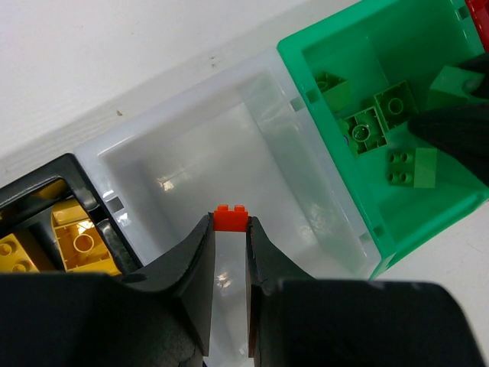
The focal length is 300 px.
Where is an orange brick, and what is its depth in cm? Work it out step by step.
Position in the image: (230, 219)
Opposite edges: (213, 218), (247, 218)
Apparent size = 247 − 213 = 34 px
Actual size ≈ 1.6 cm
Distance from the camera = focal length × actual size ÷ apparent size = 300 × 1.6 ÷ 34 = 14.1 cm
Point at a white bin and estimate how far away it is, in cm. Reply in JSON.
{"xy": [191, 146], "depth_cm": 23.4}
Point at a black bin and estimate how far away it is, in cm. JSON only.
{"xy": [46, 186], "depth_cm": 15.1}
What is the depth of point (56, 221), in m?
0.202
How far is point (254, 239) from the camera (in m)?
0.106
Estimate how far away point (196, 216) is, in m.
0.238
